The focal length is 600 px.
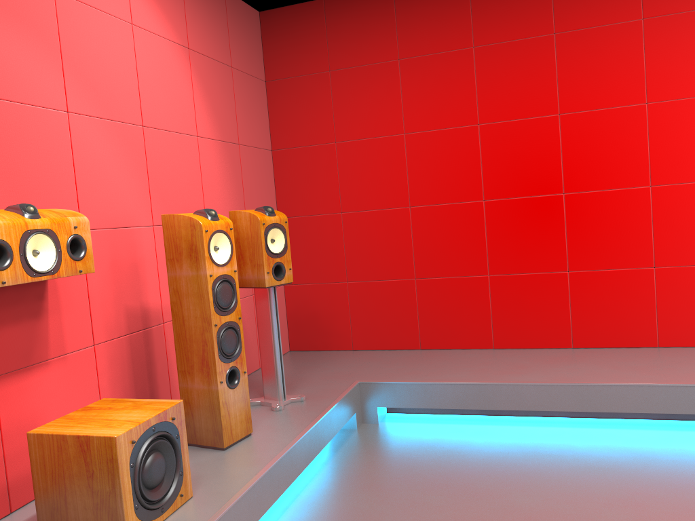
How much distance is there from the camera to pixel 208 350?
2.59 metres

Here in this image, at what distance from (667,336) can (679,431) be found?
2.78ft

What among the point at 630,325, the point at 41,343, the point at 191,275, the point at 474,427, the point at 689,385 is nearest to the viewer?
the point at 41,343

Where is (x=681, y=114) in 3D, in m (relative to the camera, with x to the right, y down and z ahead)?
(1.99, -0.87, 3.58)

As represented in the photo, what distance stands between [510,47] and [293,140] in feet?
5.26

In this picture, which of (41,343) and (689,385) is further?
(689,385)

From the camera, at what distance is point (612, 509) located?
7.67 feet

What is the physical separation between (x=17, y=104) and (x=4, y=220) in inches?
23.6

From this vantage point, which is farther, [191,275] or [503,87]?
[503,87]

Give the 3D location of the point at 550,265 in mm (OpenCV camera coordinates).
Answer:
(1315, 33, 3893)

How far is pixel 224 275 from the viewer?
2.65 metres

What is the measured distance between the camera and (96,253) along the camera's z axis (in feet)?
8.68

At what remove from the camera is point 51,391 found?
237cm

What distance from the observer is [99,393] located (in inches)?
103

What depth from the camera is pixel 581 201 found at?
3.80 metres

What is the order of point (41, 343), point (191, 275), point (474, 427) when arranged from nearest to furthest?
point (41, 343) < point (191, 275) < point (474, 427)

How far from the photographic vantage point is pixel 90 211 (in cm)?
263

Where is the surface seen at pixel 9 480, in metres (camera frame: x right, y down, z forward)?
(-1.22, 0.79, 2.17)

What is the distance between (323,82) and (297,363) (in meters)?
1.98

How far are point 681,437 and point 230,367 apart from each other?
87.2 inches

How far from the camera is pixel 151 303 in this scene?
2994 mm

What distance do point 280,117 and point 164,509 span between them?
302cm

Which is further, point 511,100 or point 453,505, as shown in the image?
point 511,100
